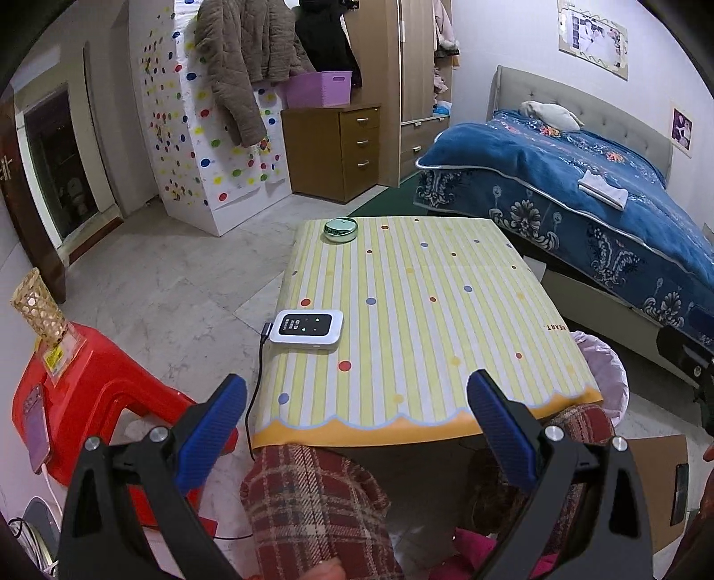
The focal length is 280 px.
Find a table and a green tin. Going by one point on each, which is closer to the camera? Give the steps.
Table: pixel (424, 312), depth ≈ 39.4 cm
Green tin: pixel (340, 229), depth ≈ 52.5 cm
Comparison: 39.4 < 52.5
Closer: table
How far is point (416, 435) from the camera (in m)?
0.267
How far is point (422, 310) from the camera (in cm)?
39.7
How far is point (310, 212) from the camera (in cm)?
154.9
